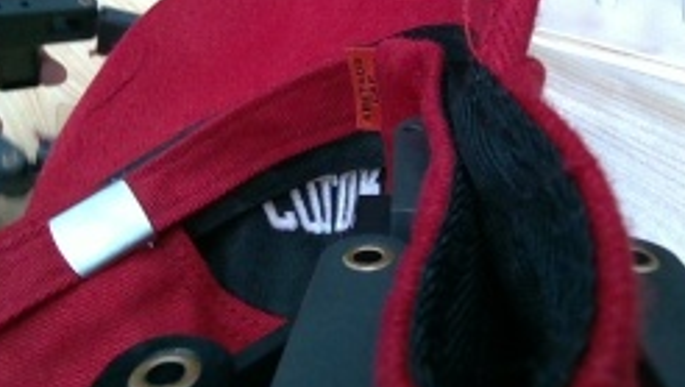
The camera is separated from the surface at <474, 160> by 3.6 inches.
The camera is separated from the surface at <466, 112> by 3.9 inches.
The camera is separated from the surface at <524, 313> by 2.9 inches.
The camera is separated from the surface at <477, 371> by 2.8 inches.
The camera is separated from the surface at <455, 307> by 2.9 inches.
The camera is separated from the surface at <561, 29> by 11.3 inches.
